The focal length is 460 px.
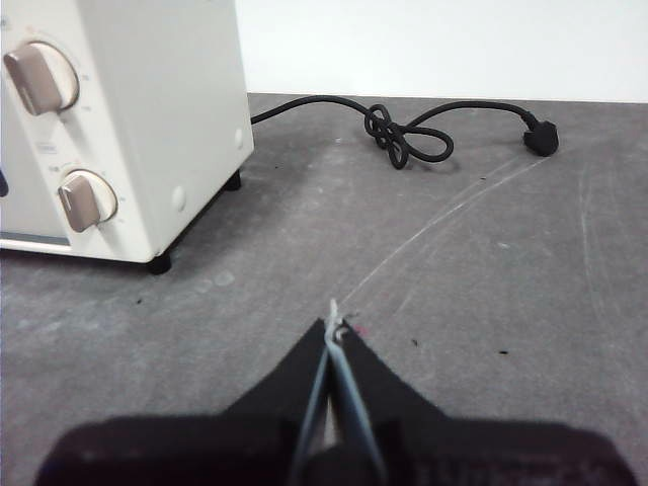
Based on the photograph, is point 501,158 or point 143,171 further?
point 501,158

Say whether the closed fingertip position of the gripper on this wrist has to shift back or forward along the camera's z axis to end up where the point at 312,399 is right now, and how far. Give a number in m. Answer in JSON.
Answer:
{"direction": "back", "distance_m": 0.045}

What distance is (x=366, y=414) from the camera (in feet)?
0.262

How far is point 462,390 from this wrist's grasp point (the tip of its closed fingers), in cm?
15.2

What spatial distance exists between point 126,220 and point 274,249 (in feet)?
0.389

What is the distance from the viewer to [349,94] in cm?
73.9

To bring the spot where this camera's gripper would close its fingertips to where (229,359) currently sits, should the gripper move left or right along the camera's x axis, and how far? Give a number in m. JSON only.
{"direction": "left", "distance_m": 0.062}

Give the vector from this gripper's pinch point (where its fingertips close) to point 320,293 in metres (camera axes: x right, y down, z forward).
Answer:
(-0.008, 0.011, 0.194)

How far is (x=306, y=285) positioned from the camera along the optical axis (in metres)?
0.335

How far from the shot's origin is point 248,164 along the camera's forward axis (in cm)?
52.2

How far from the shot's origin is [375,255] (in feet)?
1.192

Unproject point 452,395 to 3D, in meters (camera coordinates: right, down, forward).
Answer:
(0.066, 0.085, 0.251)

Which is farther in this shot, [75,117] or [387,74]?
[387,74]

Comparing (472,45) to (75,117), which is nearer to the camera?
(75,117)

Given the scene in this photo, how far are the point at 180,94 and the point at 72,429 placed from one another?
221 millimetres

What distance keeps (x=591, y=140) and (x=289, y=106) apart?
0.359m

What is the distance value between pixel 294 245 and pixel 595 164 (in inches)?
13.46

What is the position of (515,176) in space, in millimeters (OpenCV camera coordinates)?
(189, -67, 472)

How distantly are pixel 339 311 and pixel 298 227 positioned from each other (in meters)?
0.118

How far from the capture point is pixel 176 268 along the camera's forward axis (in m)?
0.357

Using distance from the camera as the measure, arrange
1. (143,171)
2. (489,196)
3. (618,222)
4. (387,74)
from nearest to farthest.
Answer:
1. (143,171)
2. (618,222)
3. (489,196)
4. (387,74)

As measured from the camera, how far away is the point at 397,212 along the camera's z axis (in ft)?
1.378

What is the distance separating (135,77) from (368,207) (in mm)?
228

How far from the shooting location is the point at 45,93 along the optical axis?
245 millimetres

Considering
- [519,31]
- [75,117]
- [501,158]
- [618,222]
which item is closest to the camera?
[75,117]

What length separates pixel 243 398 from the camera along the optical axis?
3.33 inches

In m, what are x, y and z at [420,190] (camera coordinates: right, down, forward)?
(0.088, -0.050, 0.454)
